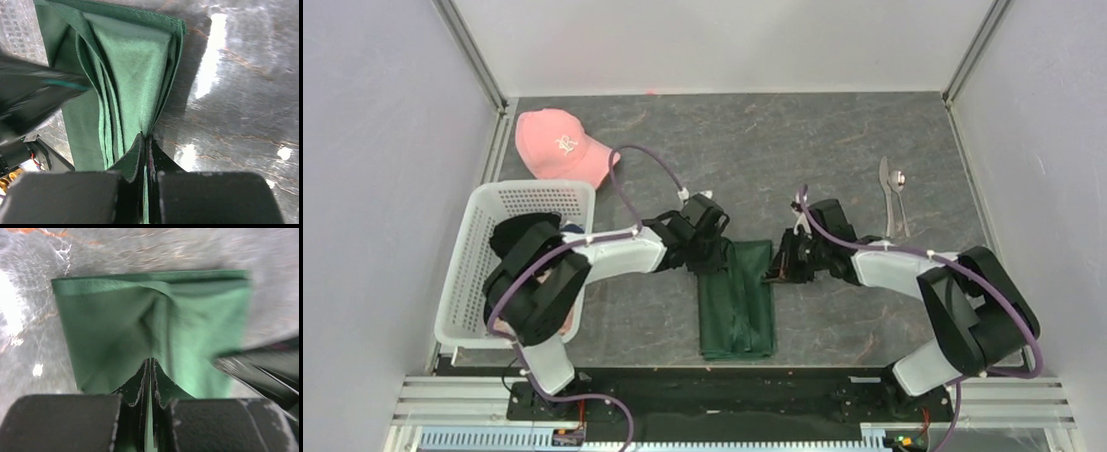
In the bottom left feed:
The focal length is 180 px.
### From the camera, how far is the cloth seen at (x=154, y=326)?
0.158 m.

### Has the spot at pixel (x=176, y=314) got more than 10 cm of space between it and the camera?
Yes.

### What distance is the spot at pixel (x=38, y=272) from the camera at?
0.109 m.

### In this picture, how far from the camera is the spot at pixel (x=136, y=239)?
0.125 m.

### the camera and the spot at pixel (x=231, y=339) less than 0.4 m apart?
Yes.

